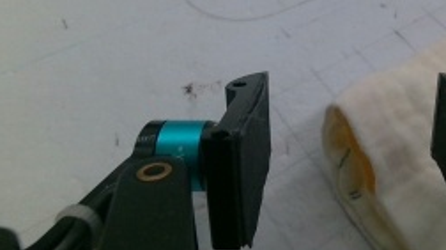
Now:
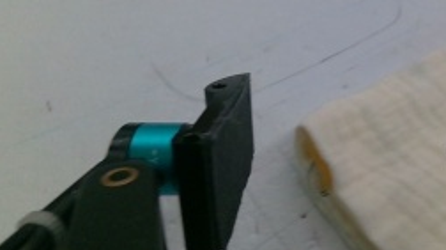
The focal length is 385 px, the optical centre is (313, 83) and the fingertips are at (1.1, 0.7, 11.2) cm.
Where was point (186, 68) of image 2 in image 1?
out of view
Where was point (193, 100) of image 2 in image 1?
[217, 18]
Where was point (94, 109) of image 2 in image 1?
[112, 27]
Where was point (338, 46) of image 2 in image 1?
out of view
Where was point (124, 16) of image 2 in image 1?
out of view
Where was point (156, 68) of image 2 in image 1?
out of view
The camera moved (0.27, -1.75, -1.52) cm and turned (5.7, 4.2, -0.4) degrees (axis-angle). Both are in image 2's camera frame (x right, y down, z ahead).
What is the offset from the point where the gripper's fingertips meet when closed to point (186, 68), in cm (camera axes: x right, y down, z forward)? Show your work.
Same point in image 1: out of view, so can't triangulate
Depth ~ 17.2 cm
Right of the camera = (x - centre x) * depth / focal length = (186 - 313) * 17.2 / 385 = -5.7 cm
Down from the camera = (y - centre y) * depth / focal length = (68 - 83) * 17.2 / 385 = -0.7 cm
Offset = (right, down, depth) - fingertips = (-5.7, -0.7, 17.2) - (1.1, 0.7, 11.2) = (-6.8, -1.4, 6.0) cm
Between the fingers? no
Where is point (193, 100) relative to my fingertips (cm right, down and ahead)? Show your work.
Same point in image 1: (217, 18)
Lens distortion: small
With the camera's turn undone = (217, 18) rotated by (-5.7, -4.2, 0.4) degrees = (188, 55)
Disparity in y = 55 - 100 = -45 px
Pixels from centre = 55 - 83 = -28 px
Depth = (focal length * move down - pixels from centre * move ahead) / disparity = (385 * (-1.75) - (-28) * (-1.52)) / (-45) = (-673.75 - 42.56) / (-45) = -716.31 / (-45) = 15.9 cm
Right of the camera = (x - centre x) * depth / focal length = (193 - 313) * 15.9 / 385 = -5.0 cm
Down from the camera = (y - centre y) * depth / focal length = (100 - 83) * 15.9 / 385 = 0.7 cm
Offset = (right, down, depth) - fingertips = (-5.0, 0.7, 15.9) - (1.1, 0.7, 11.2) = (-6.1, 0.0, 4.7) cm
Between the fingers? no
